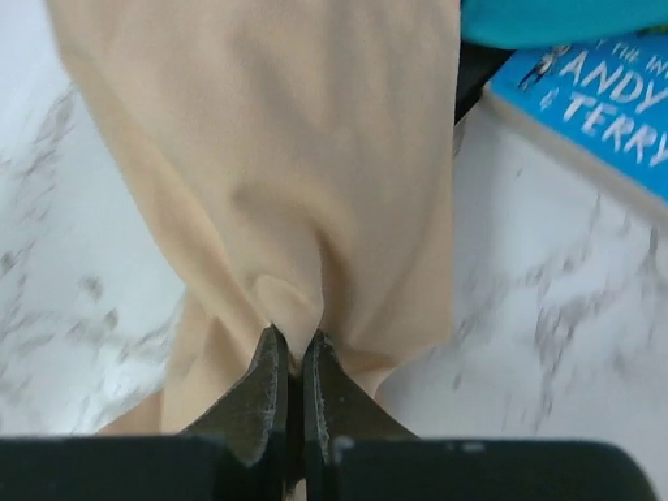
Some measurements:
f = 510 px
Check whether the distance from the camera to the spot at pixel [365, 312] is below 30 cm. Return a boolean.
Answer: true
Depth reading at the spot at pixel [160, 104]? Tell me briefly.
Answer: Close to 14.6 cm.
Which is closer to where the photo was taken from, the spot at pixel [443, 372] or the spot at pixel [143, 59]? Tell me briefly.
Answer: It looks like the spot at pixel [143, 59] is nearer.
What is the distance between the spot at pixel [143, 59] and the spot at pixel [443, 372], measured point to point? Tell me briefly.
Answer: 14.6 cm
